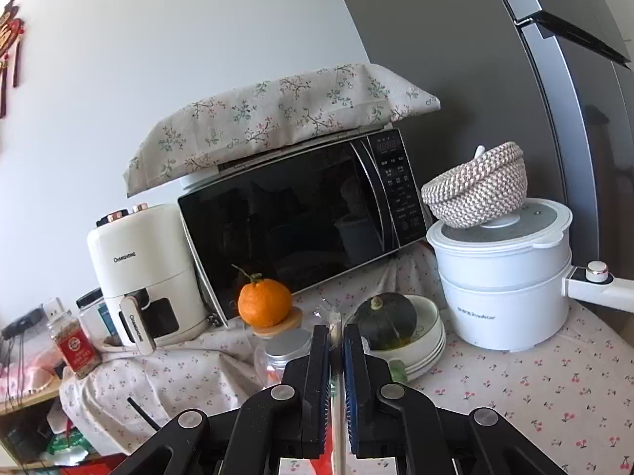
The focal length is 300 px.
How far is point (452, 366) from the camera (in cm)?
41.0
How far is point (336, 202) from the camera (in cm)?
55.1
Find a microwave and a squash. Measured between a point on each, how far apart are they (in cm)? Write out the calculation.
Microwave: pixel (309, 214), depth ~ 54.1 cm
Squash: pixel (263, 300), depth ~ 42.0 cm
Gap across the image ~ 15.0 cm
Depth gap = 54.1 - 42.0 = 12.1 cm
Straight-line distance = sqrt(gap across the image**2 + depth gap**2) = sqrt(15.0**2 + 12.1**2) = 19.3 cm
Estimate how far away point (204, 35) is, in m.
0.657
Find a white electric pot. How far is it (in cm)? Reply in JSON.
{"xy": [510, 278], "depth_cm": 33.4}
